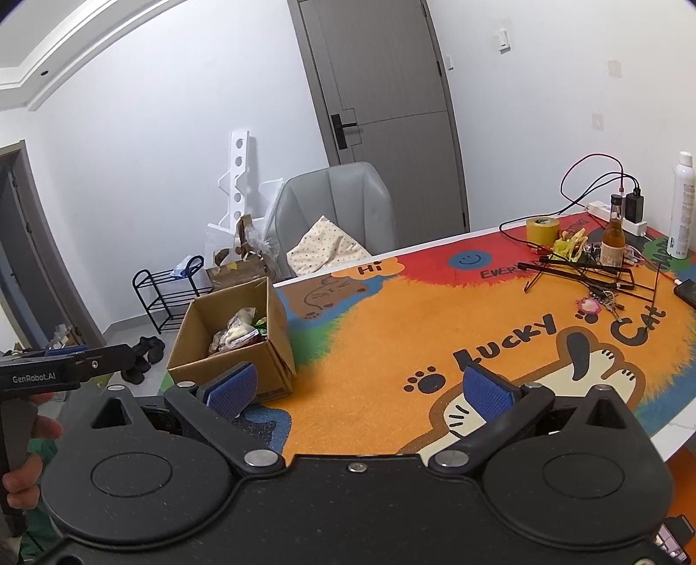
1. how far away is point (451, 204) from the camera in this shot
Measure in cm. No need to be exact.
221 centimeters
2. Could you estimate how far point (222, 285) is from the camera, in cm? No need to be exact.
198 centimeters
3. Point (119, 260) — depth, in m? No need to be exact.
2.17 meters
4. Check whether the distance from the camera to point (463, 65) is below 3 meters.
yes
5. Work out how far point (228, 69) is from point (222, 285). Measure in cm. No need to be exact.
144 centimeters
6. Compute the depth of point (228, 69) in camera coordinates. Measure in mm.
1654 millimeters
